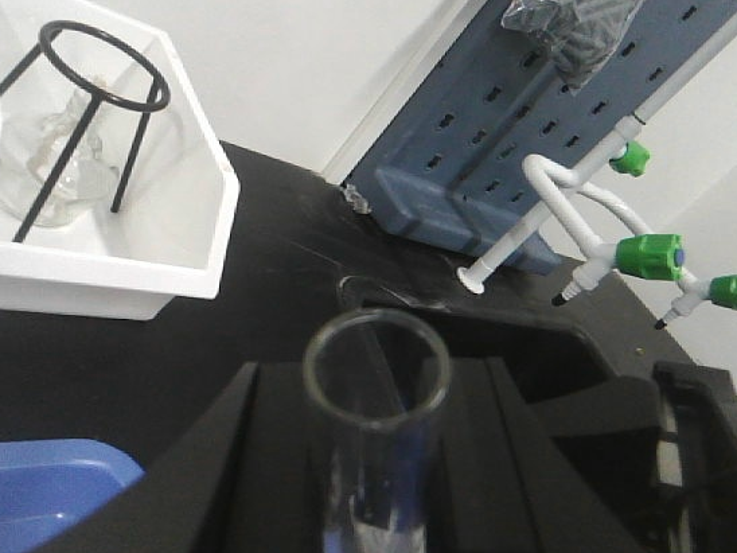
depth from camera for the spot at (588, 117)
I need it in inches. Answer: 36.0 inches
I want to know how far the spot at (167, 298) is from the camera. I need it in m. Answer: 0.441 meters
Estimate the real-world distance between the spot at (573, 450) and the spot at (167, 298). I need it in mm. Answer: 338 millimeters
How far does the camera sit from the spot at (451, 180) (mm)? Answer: 893 millimeters
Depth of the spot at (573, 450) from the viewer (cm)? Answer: 15.5 centimeters
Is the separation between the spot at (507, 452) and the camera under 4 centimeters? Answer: nope
